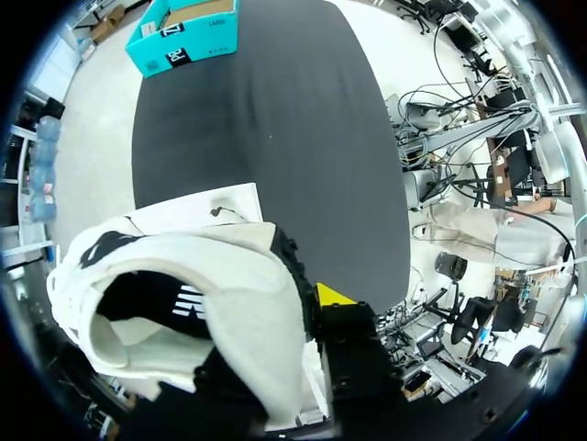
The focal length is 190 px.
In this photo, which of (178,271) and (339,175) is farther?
(339,175)

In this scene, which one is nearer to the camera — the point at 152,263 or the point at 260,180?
the point at 152,263

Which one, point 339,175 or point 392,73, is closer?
point 339,175

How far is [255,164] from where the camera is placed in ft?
1.32

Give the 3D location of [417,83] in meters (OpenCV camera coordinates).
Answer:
(1.260, -1.404, 1.425)

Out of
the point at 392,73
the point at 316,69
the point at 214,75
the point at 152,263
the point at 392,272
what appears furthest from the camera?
the point at 392,73

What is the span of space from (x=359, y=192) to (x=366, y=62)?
0.44 meters

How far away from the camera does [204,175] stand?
1.240 feet

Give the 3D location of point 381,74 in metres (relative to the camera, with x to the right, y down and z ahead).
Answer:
(0.738, -1.272, 1.313)

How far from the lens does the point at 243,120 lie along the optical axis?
390 mm

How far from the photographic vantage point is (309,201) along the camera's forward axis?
43.1 cm

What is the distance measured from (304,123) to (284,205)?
19.9cm

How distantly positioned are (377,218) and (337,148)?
8.00 inches

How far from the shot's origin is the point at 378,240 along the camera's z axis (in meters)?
0.48

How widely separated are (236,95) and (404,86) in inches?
70.76

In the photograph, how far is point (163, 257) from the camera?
72 mm

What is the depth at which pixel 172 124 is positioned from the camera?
351 mm

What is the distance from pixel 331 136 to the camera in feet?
1.43

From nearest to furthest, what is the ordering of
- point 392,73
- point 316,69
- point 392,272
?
point 316,69 → point 392,272 → point 392,73

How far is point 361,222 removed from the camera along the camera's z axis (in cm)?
46.2

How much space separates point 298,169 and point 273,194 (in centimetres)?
7.8

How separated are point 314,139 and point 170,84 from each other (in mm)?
423

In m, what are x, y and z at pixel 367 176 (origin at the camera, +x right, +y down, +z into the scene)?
(0.169, -0.094, 0.462)
